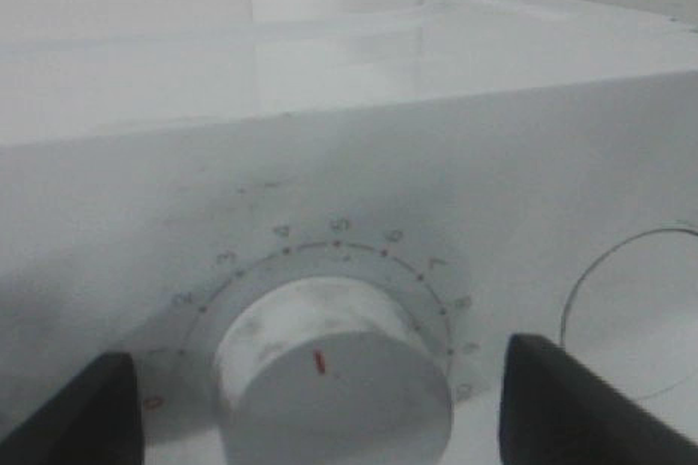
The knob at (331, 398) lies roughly 25 mm from the fingertips.
